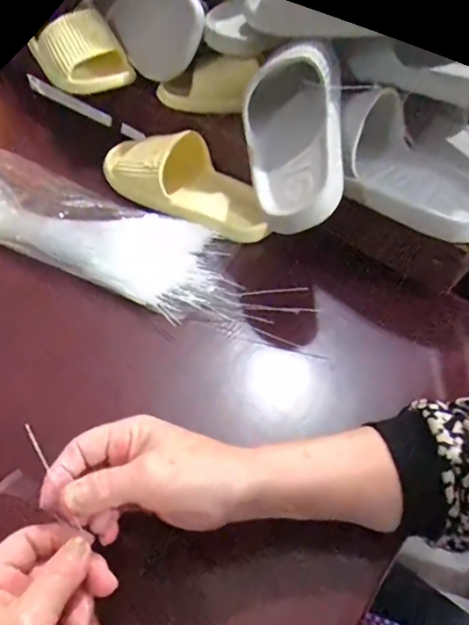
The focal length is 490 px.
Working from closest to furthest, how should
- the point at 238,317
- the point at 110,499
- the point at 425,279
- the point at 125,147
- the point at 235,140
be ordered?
the point at 110,499 < the point at 238,317 < the point at 425,279 < the point at 235,140 < the point at 125,147

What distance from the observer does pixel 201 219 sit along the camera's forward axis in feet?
1.916

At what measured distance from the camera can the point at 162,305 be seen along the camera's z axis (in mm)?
499

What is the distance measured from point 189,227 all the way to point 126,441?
31.8 cm

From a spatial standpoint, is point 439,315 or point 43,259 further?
point 439,315

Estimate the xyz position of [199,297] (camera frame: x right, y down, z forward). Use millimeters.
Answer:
(-35, -16, 503)

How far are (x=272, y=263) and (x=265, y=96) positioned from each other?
0.187 metres

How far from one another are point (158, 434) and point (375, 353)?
26.0 cm

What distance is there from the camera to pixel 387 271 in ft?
1.839

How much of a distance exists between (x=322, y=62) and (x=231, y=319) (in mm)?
270

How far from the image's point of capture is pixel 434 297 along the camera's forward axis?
0.569m

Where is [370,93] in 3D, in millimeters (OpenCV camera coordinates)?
(133, -215, 482)

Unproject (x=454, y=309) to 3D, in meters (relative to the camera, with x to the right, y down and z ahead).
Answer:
(0.254, -0.004, 0.566)

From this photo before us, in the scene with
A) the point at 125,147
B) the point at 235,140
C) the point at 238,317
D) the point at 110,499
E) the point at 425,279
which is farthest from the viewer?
the point at 125,147

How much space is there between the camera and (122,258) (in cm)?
52.4

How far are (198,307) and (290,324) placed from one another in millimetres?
95

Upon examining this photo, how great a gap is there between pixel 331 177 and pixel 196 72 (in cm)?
27.0

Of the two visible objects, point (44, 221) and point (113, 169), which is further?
point (113, 169)

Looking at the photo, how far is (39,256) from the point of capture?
542 mm

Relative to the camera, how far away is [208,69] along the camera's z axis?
620mm

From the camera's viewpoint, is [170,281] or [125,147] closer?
[170,281]

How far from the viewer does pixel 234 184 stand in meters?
0.627

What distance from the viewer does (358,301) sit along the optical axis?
24.51 inches
